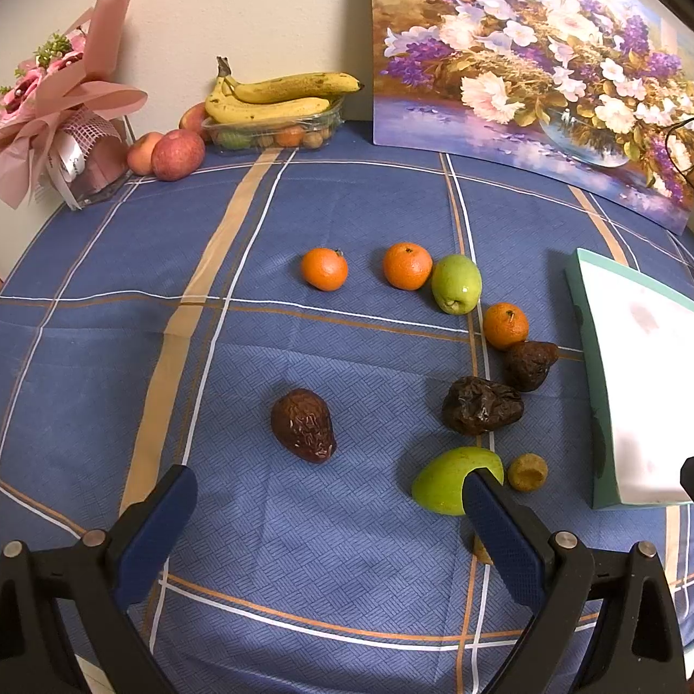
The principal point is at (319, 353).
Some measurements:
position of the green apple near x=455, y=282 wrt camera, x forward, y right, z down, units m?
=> (0.213, 0.090, -0.061)
